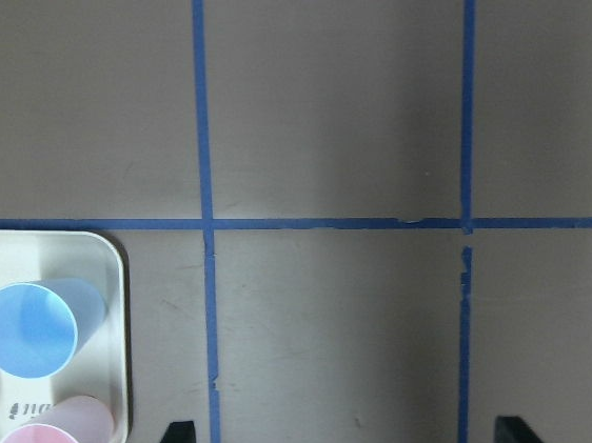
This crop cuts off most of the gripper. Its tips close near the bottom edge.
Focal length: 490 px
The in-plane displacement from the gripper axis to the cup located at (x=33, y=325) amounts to 0.252 metres left and 0.035 metres down.
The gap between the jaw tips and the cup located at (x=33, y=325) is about 0.366 metres.
